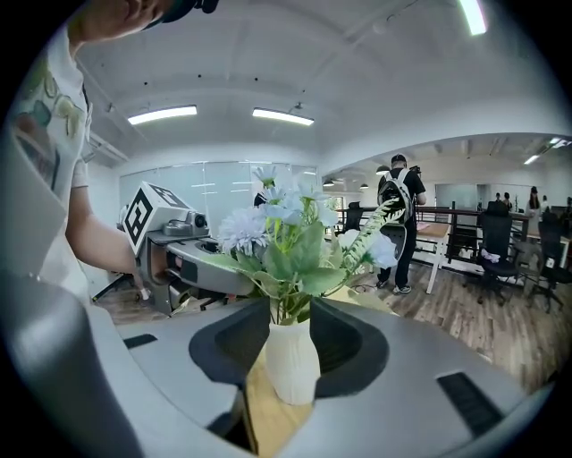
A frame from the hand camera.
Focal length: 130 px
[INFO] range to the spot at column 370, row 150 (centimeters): 269
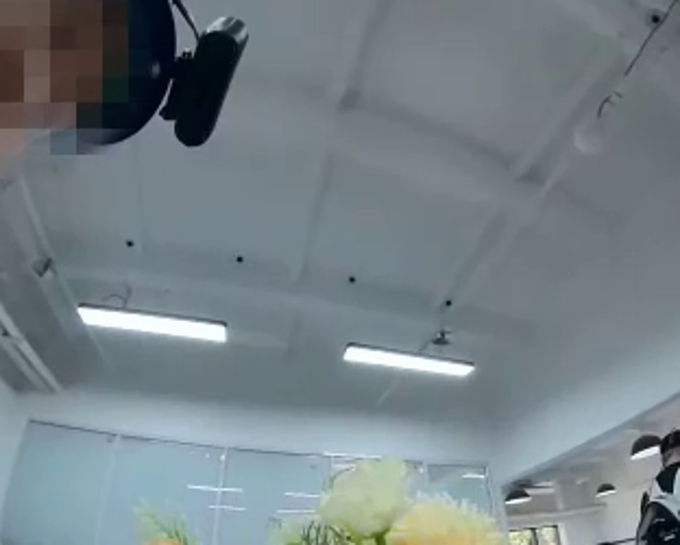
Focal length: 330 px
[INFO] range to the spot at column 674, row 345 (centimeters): 205
